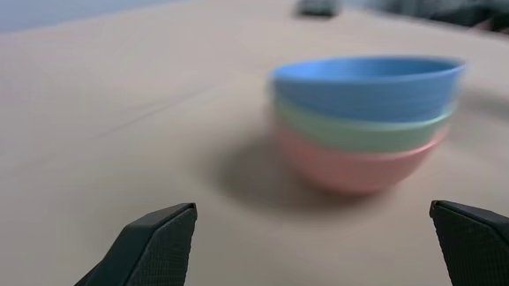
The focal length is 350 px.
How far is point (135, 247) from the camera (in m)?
0.069
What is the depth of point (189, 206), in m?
0.098
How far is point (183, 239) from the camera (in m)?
0.090
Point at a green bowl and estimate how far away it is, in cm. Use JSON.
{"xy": [346, 135], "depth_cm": 21.9}
